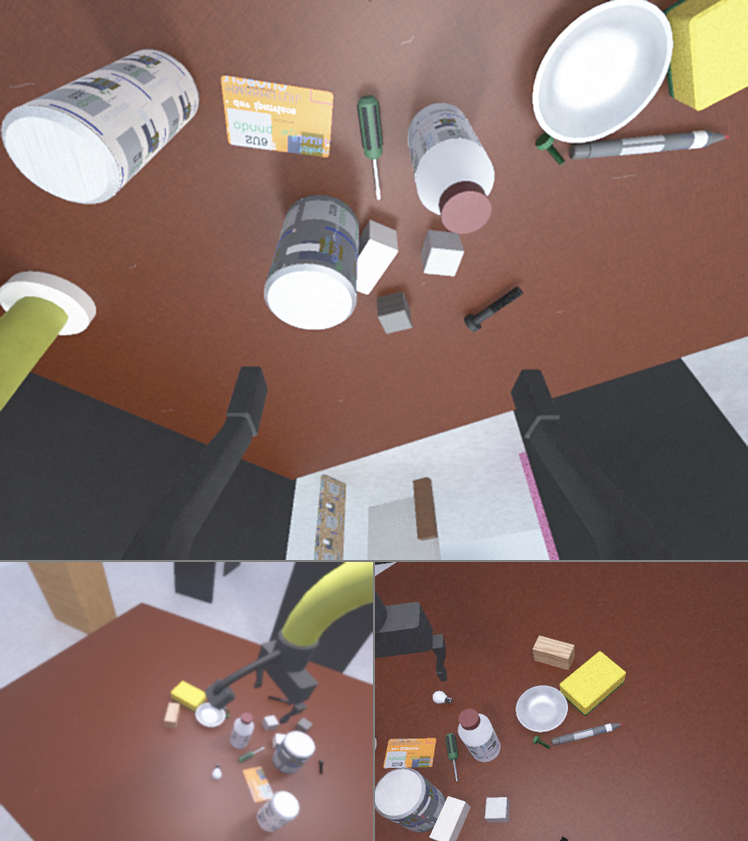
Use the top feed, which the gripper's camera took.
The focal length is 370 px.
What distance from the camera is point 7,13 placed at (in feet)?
0.837

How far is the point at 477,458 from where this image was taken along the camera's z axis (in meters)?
2.593

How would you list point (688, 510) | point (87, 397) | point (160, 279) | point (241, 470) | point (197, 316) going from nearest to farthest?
point (160, 279)
point (197, 316)
point (87, 397)
point (241, 470)
point (688, 510)

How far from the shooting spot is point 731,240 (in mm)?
395

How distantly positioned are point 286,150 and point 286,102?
4.0cm

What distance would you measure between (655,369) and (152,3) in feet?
5.509

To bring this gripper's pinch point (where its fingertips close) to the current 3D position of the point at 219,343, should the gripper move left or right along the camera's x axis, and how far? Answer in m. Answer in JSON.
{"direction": "left", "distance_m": 0.217}

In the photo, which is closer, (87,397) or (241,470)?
(87,397)

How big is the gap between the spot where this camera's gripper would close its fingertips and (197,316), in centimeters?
40.5

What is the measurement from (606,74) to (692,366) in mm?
2200

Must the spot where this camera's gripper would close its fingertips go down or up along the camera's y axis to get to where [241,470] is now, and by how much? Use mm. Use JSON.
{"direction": "down", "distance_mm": 353}

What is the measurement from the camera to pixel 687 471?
3.688 ft

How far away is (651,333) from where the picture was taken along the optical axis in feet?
1.644

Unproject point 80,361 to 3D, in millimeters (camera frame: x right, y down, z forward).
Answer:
(-423, 119, 530)

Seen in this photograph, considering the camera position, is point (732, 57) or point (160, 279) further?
point (160, 279)

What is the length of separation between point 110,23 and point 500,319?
472 millimetres

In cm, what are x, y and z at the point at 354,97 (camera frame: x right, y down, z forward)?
(-1.5, -14.6, 29.4)

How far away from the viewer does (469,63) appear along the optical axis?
27.8 cm

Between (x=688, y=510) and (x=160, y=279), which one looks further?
(x=688, y=510)

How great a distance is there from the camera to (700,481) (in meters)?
1.095

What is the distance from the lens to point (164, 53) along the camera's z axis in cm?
26.7

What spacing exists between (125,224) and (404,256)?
28.9 cm

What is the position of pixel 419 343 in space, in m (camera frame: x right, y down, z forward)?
(0.062, 0.088, 0.509)

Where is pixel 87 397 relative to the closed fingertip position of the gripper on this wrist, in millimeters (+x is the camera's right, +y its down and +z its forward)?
(-465, 151, 454)

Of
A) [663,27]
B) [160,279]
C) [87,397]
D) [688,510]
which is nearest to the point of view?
[663,27]

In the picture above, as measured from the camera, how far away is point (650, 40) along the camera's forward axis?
25.8 centimetres

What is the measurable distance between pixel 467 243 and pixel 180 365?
44.2 cm
